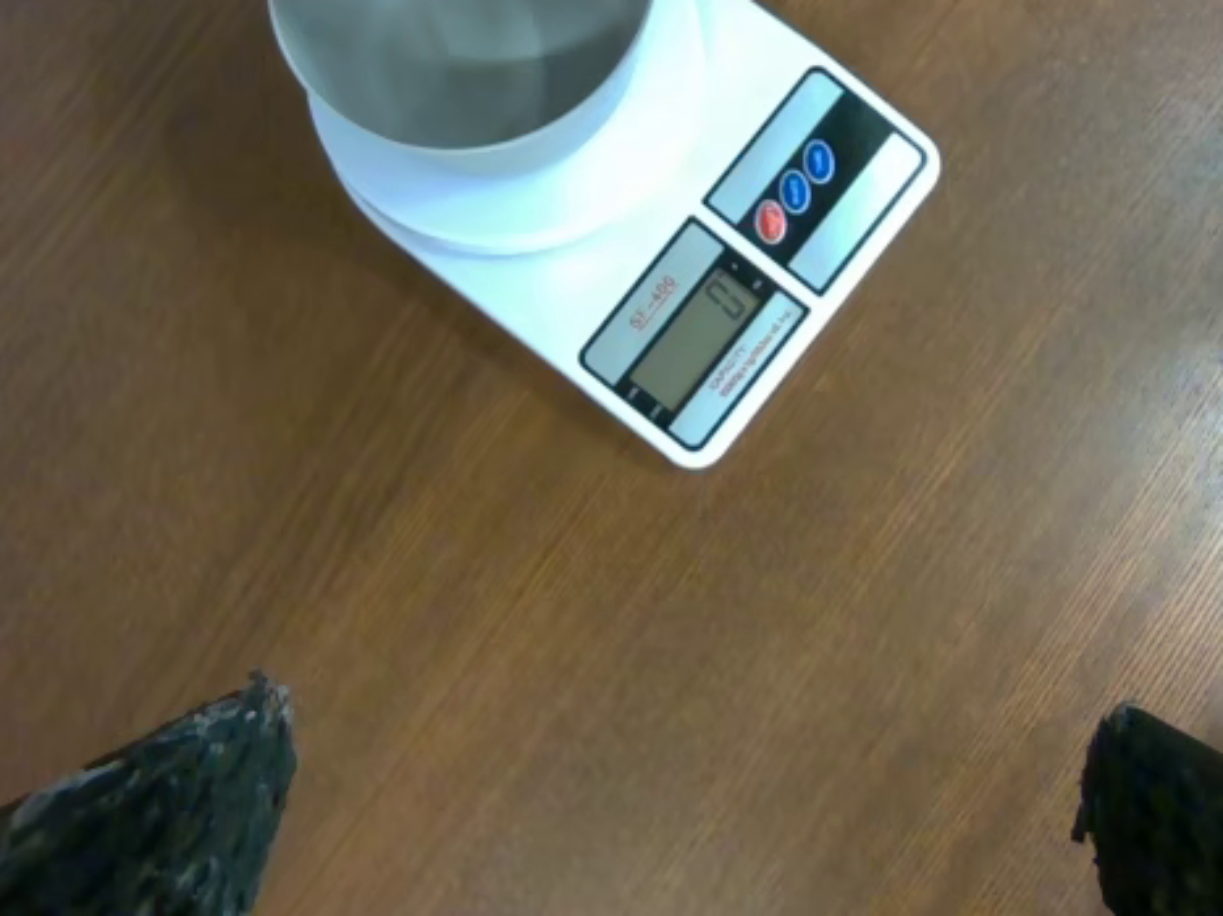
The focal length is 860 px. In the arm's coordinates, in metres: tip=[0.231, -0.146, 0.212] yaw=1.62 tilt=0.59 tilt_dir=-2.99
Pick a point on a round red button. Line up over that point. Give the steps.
Round red button: at (767, 219)
Where the gripper would land: (738, 614)
Offset right in the image ≈ 0.011 m
Offset up in the image ≈ 0.144 m
Image right, in the arm's axes = (cos(yaw), sin(yaw)) = (cos(1.62), sin(1.62)) = (-0.049, 0.999)
Image up, in the arm's axes = (-sin(yaw), cos(yaw)) = (-0.999, -0.049)
Move = offset right × image right + offset up × image up = 0.011 × (-0.049, 0.999) + 0.144 × (-0.999, -0.049) = (-0.144, 0.004) m
Target = tip + move = (0.231, -0.146) + (-0.144, 0.004) = (0.087, -0.142) m
Distance to move = √((-0.144)² + 0.004²) = 0.144 m
Lined up to begin with (within 0.02 m)? 0.144 ≥ 0.02, so no
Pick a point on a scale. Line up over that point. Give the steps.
Scale: at (667, 255)
Where the gripper would land: (738, 614)
Offset right in the image ≈ -0.026 m
Offset up in the image ≈ 0.128 m
Image right, in the arm's axes = (cos(yaw), sin(yaw)) = (cos(1.62), sin(1.62)) = (-0.049, 0.999)
Image up, in the arm's axes = (-sin(yaw), cos(yaw)) = (-0.999, -0.049)
Move = offset right × image right + offset up × image up = -0.026 × (-0.049, 0.999) + 0.128 × (-0.999, -0.049) = (-0.127, -0.032) m
Target = tip + move = (0.231, -0.146) + (-0.127, -0.032) = (0.104, -0.178) m
Distance to move = √((-0.127)² + (-0.032)²) = 0.131 m
Lined up to begin with (within 0.02 m)? 0.131 ≥ 0.02, so no
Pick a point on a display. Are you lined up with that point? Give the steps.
Display: at (720, 308)
Where the gripper would land: (738, 614)
Offset right in the image ≈ -0.007 m
Offset up in the image ≈ 0.110 m
Image right, in the arm's axes = (cos(yaw), sin(yaw)) = (cos(1.62), sin(1.62)) = (-0.049, 0.999)
Image up, in the arm's axes = (-sin(yaw), cos(yaw)) = (-0.999, -0.049)
Move = offset right × image right + offset up × image up = -0.007 × (-0.049, 0.999) + 0.110 × (-0.999, -0.049) = (-0.110, -0.012) m
Target = tip + move = (0.231, -0.146) + (-0.110, -0.012) = (0.121, -0.158) m
Distance to move = √((-0.110)² + (-0.012)²) = 0.111 m
Lined up (within 0.02 m)? 0.111 ≥ 0.02, so no
